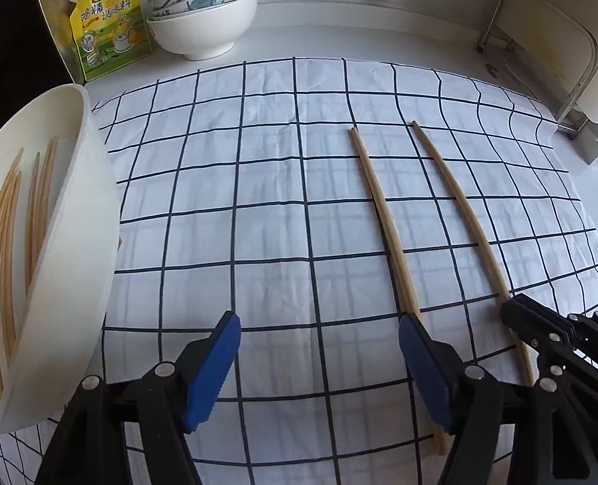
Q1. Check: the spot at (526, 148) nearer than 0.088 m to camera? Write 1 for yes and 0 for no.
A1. 0

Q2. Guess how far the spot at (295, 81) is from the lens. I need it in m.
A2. about 0.222 m

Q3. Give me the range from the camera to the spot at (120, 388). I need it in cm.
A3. about 7.0 cm

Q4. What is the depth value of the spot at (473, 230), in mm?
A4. about 171 mm

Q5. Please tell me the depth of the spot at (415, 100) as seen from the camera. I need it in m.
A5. about 0.222 m

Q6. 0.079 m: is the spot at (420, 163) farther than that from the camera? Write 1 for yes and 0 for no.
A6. 1

